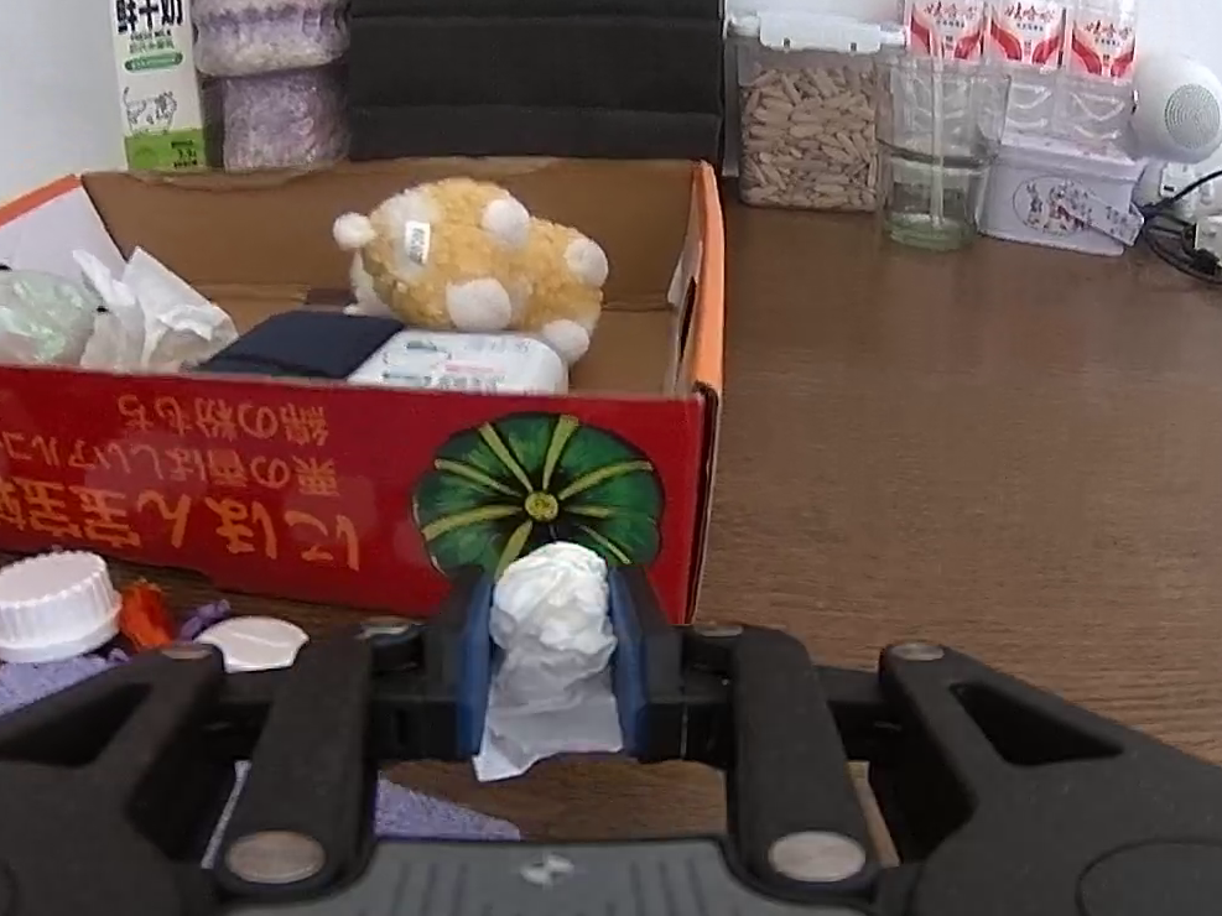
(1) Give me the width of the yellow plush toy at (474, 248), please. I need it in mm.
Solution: Approximately 53mm.
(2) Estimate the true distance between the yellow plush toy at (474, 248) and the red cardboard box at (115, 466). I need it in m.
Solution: ~0.133m
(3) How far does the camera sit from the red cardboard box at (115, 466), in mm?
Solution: 229mm.
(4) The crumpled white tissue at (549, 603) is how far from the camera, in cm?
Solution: Approximately 11.7cm.
